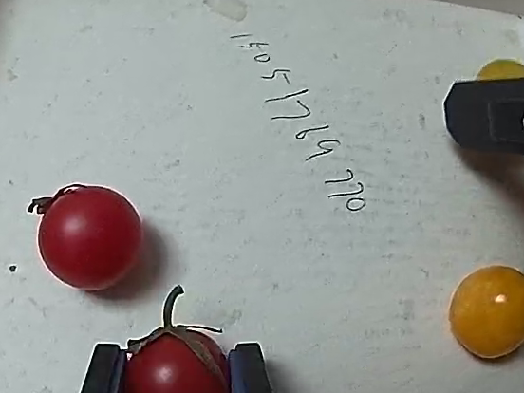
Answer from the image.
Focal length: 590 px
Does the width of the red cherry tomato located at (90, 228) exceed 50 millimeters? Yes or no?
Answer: No.
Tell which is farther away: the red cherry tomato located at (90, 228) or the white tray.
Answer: The white tray.
